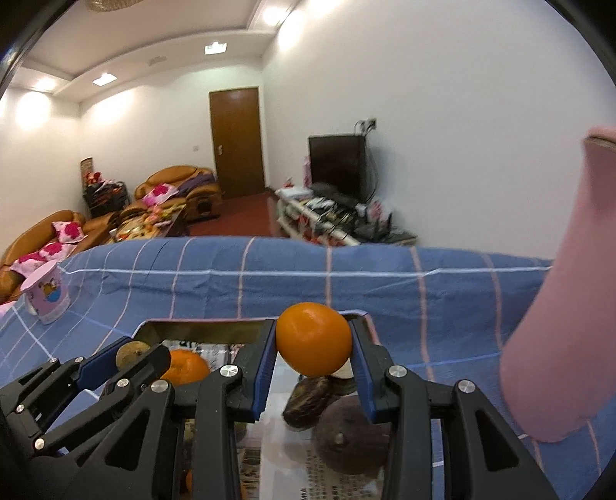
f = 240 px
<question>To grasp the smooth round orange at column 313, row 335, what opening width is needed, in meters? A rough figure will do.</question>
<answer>0.03</answer>
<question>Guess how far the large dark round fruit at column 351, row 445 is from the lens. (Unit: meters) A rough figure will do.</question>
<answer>0.09</answer>
